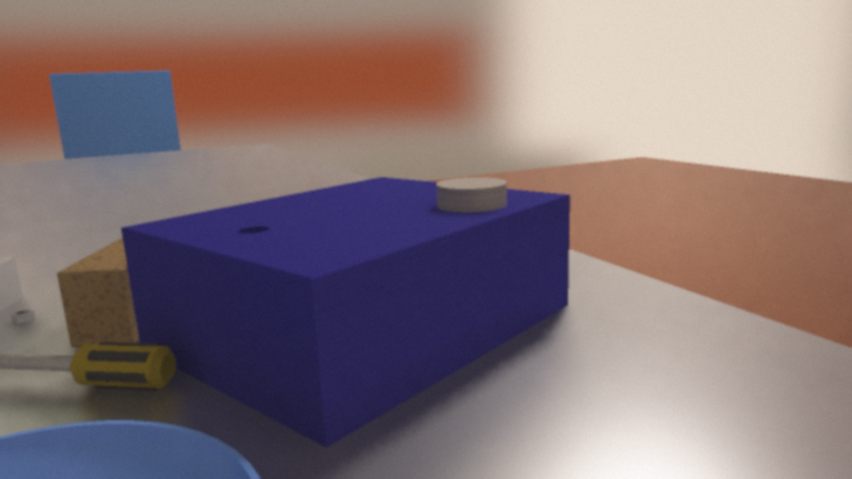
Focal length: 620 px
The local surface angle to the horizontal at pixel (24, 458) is 43 degrees.
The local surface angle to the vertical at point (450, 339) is 0 degrees.
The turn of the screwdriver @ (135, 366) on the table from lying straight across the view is 9 degrees.
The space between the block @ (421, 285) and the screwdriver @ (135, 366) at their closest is 0.5 centimetres.
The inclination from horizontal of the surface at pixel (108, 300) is 90 degrees.
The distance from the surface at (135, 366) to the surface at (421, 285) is 12.4 centimetres.
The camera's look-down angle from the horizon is 14 degrees.
